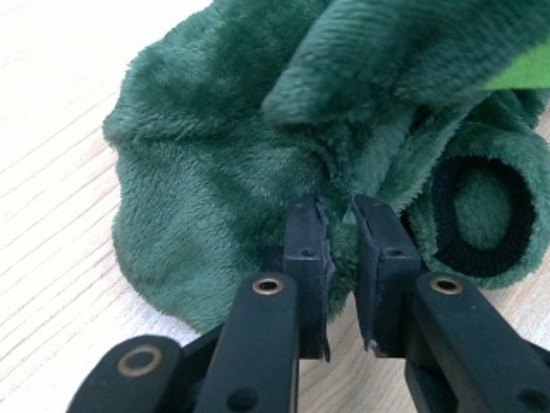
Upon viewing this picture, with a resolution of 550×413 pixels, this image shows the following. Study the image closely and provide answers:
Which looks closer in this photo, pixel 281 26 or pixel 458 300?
pixel 458 300

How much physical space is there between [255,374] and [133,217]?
6.3cm

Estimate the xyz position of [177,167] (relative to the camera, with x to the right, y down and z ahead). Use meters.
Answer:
(-0.027, -0.011, 0.105)

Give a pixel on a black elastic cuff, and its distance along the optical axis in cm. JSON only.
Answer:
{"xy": [485, 217], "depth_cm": 10.0}

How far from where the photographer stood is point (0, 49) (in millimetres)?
187

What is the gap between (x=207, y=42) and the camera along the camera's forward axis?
0.099 m

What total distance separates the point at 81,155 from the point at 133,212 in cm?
7.7

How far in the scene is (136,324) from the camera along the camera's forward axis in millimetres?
131

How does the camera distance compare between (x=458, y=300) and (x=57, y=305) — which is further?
(x=57, y=305)

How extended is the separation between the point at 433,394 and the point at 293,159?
0.067 meters

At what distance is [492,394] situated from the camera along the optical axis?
0.145 feet

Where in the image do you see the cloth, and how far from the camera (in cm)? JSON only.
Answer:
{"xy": [217, 172], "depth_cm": 10.5}

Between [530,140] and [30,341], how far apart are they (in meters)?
0.166

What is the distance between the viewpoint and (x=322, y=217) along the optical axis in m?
0.094

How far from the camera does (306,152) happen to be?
0.345ft

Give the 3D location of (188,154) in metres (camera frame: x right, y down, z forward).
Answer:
(-0.024, -0.015, 0.106)

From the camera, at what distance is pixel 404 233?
8.0 centimetres

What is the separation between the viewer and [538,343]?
0.405 ft

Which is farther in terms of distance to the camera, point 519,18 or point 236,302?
point 519,18
